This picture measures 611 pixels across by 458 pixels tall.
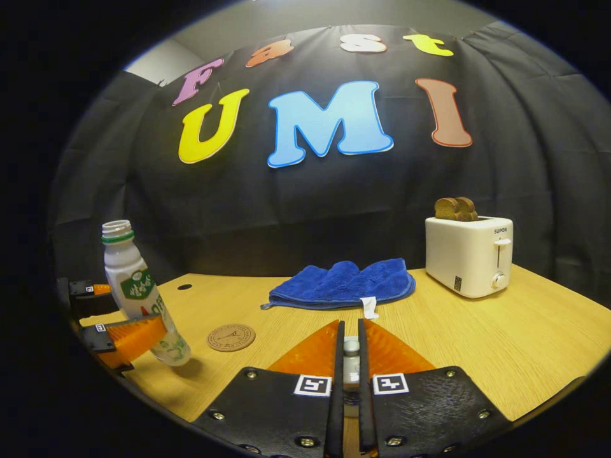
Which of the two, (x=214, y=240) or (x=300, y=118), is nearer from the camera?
(x=300, y=118)

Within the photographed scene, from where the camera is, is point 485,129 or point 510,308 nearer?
point 510,308

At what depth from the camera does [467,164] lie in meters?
0.467

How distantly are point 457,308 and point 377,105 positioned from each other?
2.224 feet

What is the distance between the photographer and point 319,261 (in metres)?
0.599

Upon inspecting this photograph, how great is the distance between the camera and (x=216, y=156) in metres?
0.647

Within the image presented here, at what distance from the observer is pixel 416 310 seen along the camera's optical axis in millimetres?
293

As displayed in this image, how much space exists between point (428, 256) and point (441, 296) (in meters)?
0.163

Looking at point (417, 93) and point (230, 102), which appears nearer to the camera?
point (417, 93)

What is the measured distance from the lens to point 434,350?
0.173 m

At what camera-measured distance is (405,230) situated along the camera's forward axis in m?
0.532

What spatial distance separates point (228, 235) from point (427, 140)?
28.99 inches

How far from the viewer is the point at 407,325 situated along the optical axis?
254 mm

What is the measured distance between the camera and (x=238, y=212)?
0.644 metres

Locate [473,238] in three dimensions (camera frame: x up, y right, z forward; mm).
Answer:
(-17, 286, 262)

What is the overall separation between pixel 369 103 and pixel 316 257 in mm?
593

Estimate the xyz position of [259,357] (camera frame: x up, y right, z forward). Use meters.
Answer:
(-0.201, -0.075, 0.229)

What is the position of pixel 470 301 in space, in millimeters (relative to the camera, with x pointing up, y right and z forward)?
(-154, 296, 259)

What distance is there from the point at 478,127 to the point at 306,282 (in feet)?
2.703

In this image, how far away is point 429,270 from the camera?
44.5cm

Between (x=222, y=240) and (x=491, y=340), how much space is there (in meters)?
0.762
